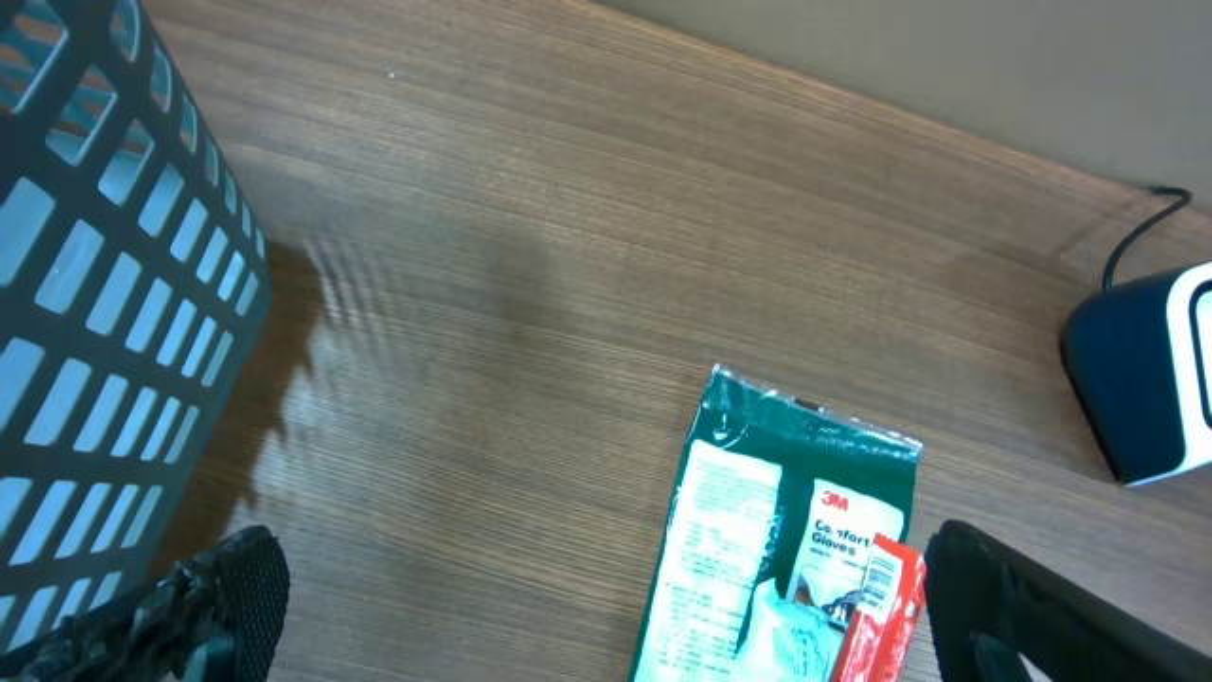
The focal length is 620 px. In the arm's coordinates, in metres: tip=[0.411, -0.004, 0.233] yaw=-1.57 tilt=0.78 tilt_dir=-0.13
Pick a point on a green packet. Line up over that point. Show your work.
Green packet: pixel (798, 476)
Where the gripper would land: (542, 548)
Offset right in the picture ≈ 0.140 m
Offset up in the picture ≈ 0.041 m
Picture right, in the arm's axes = (cos(yaw), sin(yaw)) = (cos(-1.57), sin(-1.57)) = (0.001, -1.000)
Picture up, in the arm's axes = (-sin(yaw), cos(yaw)) = (1.000, 0.001)
Move = offset right × picture right + offset up × picture up = 0.140 × (0.001, -1.000) + 0.041 × (1.000, 0.001) = (0.041, -0.140) m
Goal = tip + move = (0.411, -0.004) + (0.041, -0.140) = (0.452, -0.144) m
Distance to move = √(0.041² + (-0.140)²) = 0.146 m
Lined up to begin with (within 0.02 m)? 0.146 ≥ 0.02, so no
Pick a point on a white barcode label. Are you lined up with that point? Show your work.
White barcode label: pixel (881, 584)
Where the gripper would land: (542, 548)
Offset right in the picture ≈ 0.185 m
Offset up in the picture ≈ -0.016 m
Picture right, in the arm's axes = (cos(yaw), sin(yaw)) = (cos(-1.57), sin(-1.57)) = (0.001, -1.000)
Picture up, in the arm's axes = (-sin(yaw), cos(yaw)) = (1.000, 0.001)
Move = offset right × picture right + offset up × picture up = 0.185 × (0.001, -1.000) + (-0.016) × (1.000, 0.001) = (-0.016, -0.185) m
Goal = tip + move = (0.411, -0.004) + (-0.016, -0.185) = (0.395, -0.189) m
Distance to move = √((-0.016)² + (-0.185)²) = 0.186 m
Lined up (within 0.02 m)? 0.186 ≥ 0.02, so no
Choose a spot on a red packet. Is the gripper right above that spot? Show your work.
Red packet: pixel (877, 643)
Where the gripper would land: (542, 548)
Offset right in the picture ≈ 0.180 m
Offset up in the picture ≈ -0.046 m
Picture right, in the arm's axes = (cos(yaw), sin(yaw)) = (cos(-1.57), sin(-1.57)) = (0.001, -1.000)
Picture up, in the arm's axes = (-sin(yaw), cos(yaw)) = (1.000, 0.001)
Move = offset right × picture right + offset up × picture up = 0.180 × (0.001, -1.000) + (-0.046) × (1.000, 0.001) = (-0.046, -0.180) m
Goal = tip + move = (0.411, -0.004) + (-0.046, -0.180) = (0.365, -0.184) m
Distance to move = √((-0.046)² + (-0.180)²) = 0.186 m
Lined up (within 0.02 m)? 0.186 ≥ 0.02, so no
